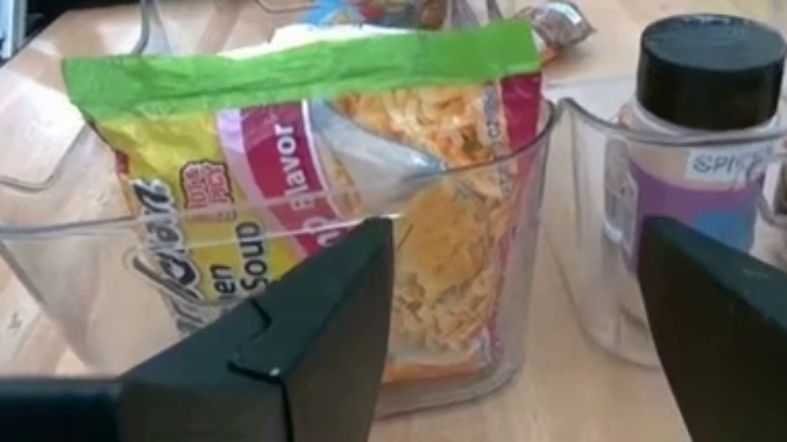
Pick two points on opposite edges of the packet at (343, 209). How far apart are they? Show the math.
Physical span ≈ 10.2 cm
Endpoints: (148, 228), (535, 191)
Span in the image = √((535 − 148)² + (228 − 191)²) = 389 px
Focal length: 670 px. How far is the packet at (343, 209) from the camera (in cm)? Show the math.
Depth = focal length × physical span ÷ span in the image = 670 × 10.2 ÷ 389 = 17.6 cm
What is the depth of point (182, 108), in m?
0.16
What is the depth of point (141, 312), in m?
0.19
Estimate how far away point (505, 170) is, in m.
0.18
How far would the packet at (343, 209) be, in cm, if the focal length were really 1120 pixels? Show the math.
Depth = focal length × physical span ÷ span in the image = 1120 × 10.2 ÷ 389 = 29.4 cm
